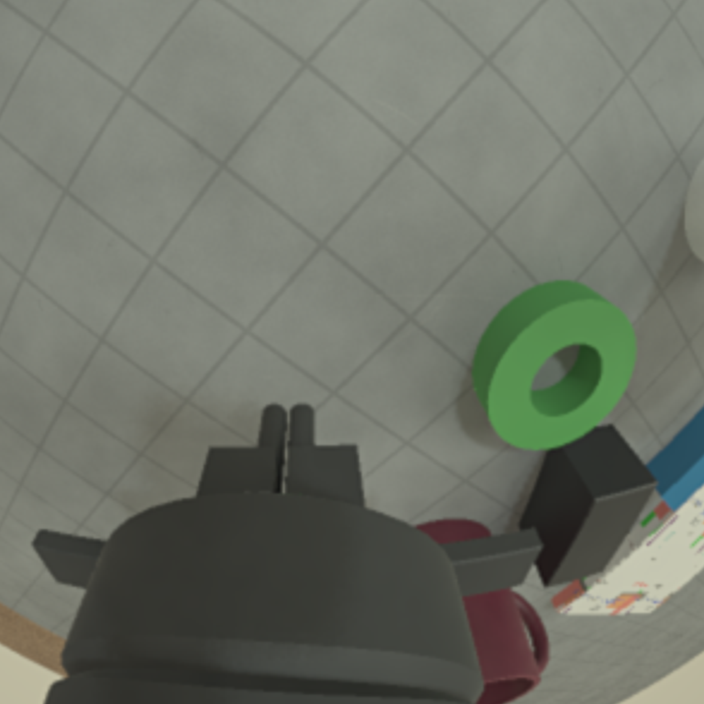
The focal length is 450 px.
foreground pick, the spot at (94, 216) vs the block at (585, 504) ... The spot at (94, 216).
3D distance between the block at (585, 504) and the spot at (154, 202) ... 0.198 m.
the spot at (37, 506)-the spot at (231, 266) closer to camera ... The spot at (231, 266).
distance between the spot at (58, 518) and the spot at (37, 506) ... 0.014 m.
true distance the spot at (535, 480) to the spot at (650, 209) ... 0.136 m.
